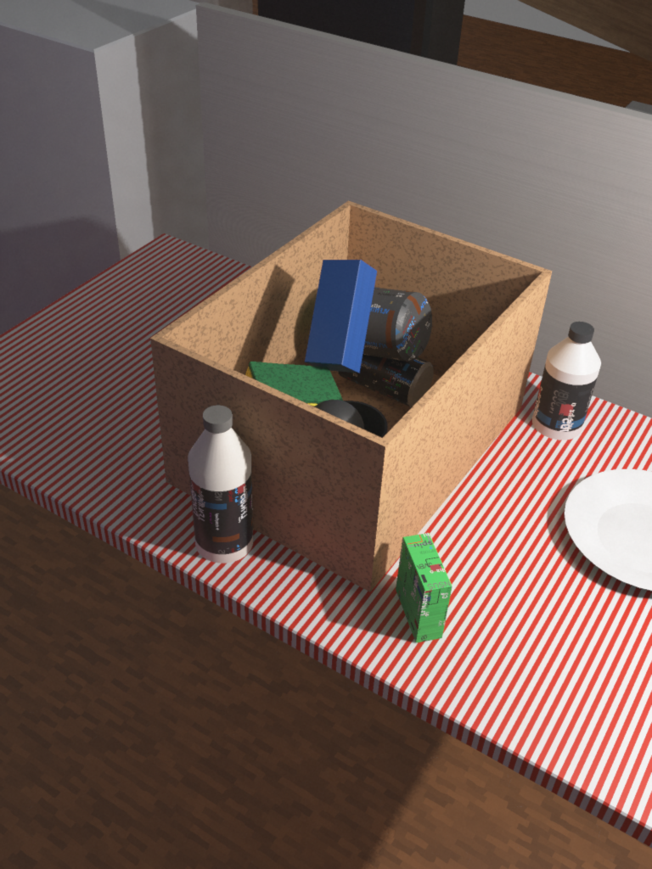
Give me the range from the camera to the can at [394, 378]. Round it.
1.25 metres
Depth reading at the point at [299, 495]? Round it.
1.02 metres
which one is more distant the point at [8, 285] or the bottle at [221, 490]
The point at [8, 285]
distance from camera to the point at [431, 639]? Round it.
0.99 metres
